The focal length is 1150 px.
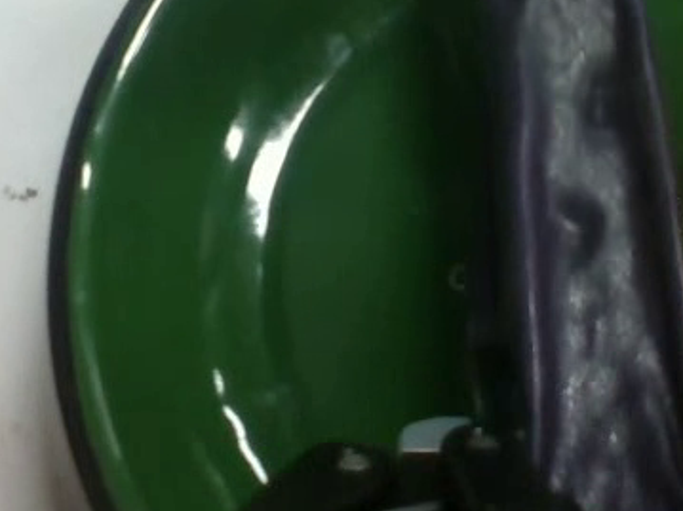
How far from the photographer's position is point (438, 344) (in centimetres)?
22.8

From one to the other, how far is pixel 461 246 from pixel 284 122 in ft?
0.15

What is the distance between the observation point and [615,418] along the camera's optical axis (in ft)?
0.53

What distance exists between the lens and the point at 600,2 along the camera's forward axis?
0.19 meters

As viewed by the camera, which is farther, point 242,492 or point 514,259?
point 242,492

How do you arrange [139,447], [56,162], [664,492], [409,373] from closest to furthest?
[664,492] → [139,447] → [409,373] → [56,162]

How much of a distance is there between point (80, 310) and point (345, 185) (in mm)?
63

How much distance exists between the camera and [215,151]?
23.4 cm

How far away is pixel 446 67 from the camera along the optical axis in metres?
0.25

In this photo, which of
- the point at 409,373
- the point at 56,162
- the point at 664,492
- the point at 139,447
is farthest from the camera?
the point at 56,162

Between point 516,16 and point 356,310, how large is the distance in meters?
0.07

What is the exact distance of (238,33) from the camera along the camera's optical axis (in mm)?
235

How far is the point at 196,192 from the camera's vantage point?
0.23m

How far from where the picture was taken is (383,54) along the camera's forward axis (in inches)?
9.78

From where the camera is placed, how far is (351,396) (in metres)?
0.23

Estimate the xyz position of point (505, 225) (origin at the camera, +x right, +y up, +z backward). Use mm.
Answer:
(25, 5, -177)

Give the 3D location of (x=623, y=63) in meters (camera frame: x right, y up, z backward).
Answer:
(0.046, 0.031, -0.183)

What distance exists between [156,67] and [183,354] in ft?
0.18

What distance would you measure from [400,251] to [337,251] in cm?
1.3

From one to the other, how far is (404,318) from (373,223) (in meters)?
0.02

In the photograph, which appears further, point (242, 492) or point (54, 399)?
point (54, 399)

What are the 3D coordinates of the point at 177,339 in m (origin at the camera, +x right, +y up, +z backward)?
(-0.030, -0.016, -0.218)

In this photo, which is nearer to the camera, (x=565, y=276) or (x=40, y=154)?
(x=565, y=276)
